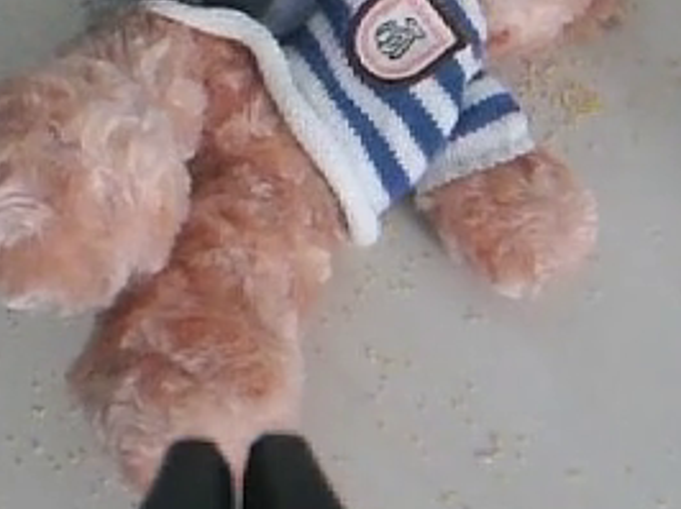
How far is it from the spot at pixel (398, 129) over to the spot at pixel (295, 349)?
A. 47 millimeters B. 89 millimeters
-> B.
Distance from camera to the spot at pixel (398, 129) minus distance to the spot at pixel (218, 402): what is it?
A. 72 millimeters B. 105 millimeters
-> A.
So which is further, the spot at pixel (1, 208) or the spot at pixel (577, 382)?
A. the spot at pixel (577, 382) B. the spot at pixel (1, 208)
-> A.
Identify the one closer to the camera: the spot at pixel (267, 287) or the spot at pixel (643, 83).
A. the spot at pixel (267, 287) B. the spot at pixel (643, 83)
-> A.
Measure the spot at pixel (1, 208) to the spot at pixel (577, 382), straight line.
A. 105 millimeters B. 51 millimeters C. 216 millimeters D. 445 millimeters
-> C.
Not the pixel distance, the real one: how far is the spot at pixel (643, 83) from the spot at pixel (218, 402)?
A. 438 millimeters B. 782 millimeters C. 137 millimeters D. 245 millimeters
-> D.
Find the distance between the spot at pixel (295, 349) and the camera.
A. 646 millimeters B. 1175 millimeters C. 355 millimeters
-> C.
